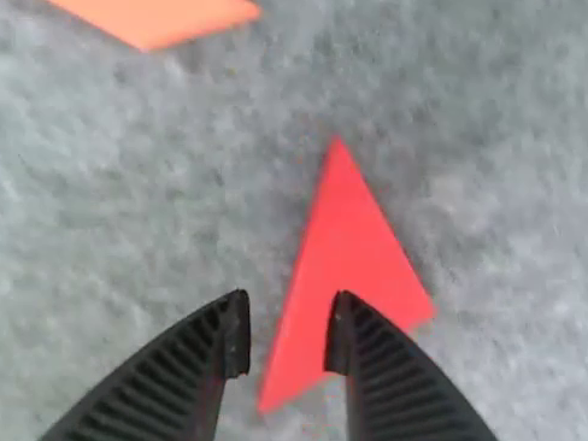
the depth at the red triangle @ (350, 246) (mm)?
About 176 mm.
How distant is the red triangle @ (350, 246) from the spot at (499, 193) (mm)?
About 53 mm.
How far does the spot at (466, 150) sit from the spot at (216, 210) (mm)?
About 83 mm.
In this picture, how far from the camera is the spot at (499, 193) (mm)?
About 181 mm.
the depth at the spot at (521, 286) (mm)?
About 191 mm.
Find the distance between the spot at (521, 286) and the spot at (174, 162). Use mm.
About 126 mm.
